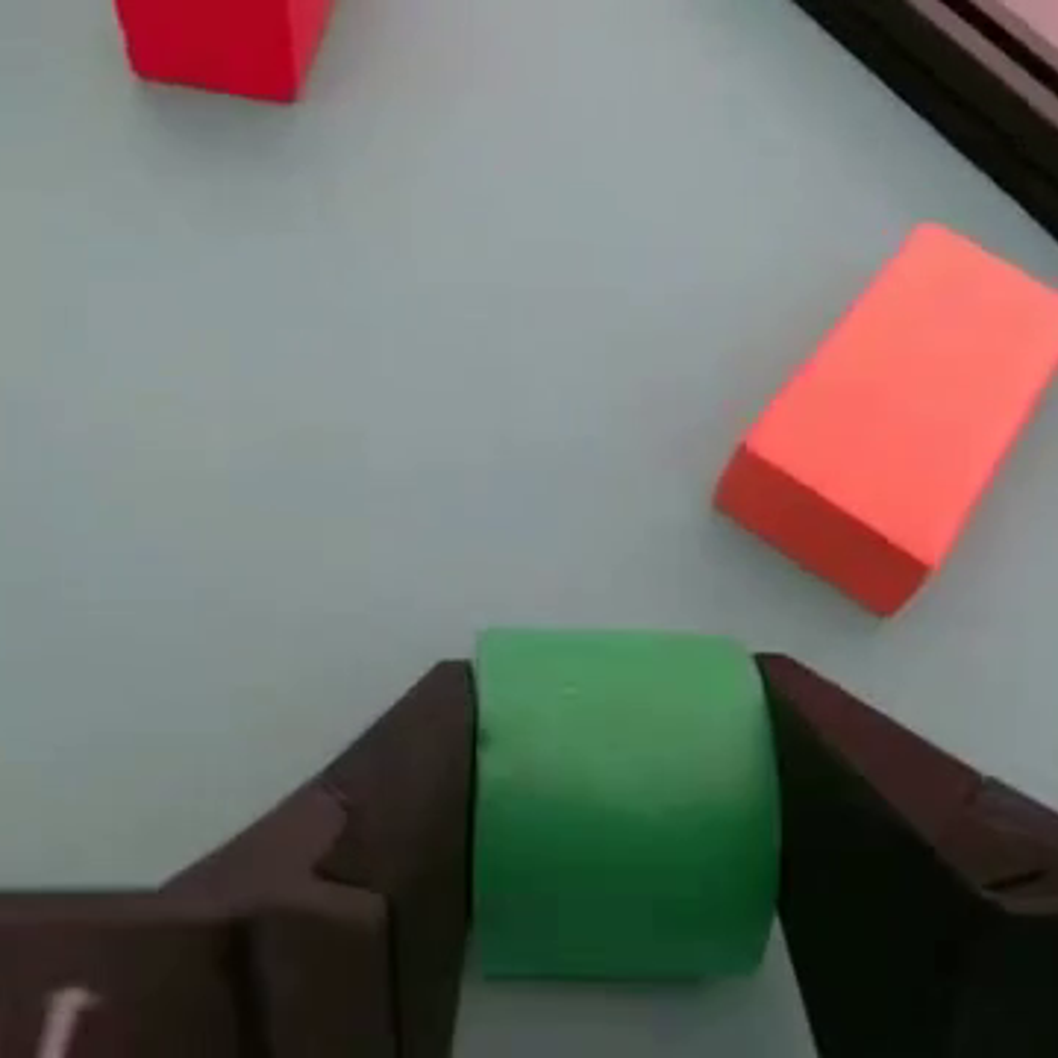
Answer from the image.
I need the width of the red block at (900, 412). In cm, please. Use a full sentence. -> The width across the red block at (900, 412) works out to 2.8 centimeters.
Which would the camera see as farther away: the small green block at (627, 794) or the red block at (900, 412)? Use a full sentence. -> Between the small green block at (627, 794) and the red block at (900, 412), the greater distance from the camera belongs to the red block.
